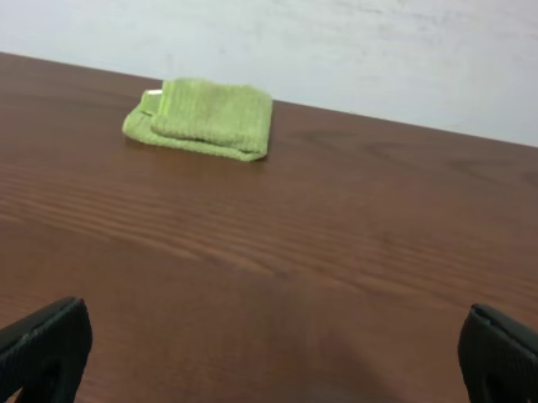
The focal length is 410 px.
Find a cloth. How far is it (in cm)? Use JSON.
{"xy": [207, 116], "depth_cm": 48.3}
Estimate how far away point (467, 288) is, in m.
0.339
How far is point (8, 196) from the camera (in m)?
0.367
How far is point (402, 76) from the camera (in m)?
0.592
